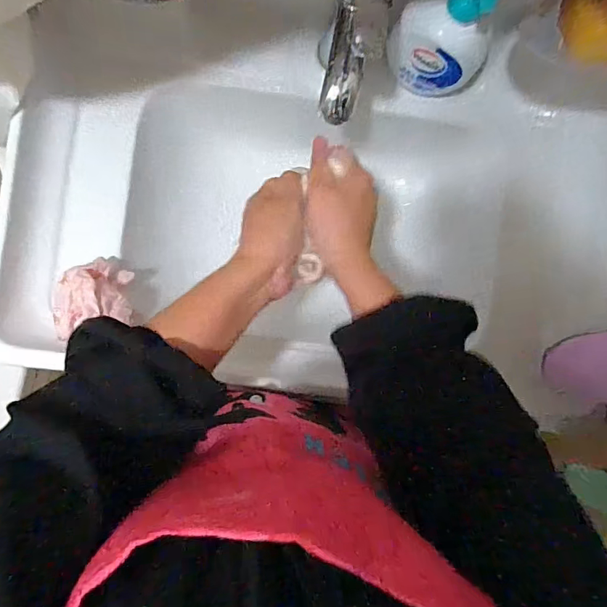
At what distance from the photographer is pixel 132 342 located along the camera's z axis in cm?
34.2

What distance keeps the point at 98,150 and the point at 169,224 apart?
132mm

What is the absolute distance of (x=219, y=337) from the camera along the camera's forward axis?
0.355 m

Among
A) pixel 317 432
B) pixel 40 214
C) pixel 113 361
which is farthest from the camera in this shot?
pixel 40 214

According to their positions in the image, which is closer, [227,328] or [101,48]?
[227,328]

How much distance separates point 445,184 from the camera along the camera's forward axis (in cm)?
64.2

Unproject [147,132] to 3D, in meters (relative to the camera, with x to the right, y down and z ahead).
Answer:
(-0.197, -0.213, 0.572)

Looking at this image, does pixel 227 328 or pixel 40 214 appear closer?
pixel 227 328

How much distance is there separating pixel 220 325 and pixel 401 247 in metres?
0.410

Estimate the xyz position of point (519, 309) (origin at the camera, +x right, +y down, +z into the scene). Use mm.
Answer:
(271, 8, 604)

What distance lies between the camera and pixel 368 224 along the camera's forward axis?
409mm

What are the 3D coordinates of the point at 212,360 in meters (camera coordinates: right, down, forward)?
(-0.072, 0.045, 0.356)

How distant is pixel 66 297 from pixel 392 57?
0.461 m

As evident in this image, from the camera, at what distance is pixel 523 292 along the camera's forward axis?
601mm

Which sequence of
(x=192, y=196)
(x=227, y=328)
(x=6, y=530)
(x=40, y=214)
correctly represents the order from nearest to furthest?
(x=6, y=530) < (x=227, y=328) < (x=40, y=214) < (x=192, y=196)

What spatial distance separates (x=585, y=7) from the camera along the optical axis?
1.481 feet

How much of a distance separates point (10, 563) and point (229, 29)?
58.6 cm

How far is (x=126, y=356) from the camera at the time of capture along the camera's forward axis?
1.099 ft

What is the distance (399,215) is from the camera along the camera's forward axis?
68.4 centimetres

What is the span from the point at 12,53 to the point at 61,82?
5.7cm

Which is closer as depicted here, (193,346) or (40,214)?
(193,346)

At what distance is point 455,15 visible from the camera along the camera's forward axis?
1.570 ft

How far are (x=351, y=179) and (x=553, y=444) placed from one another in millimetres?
327
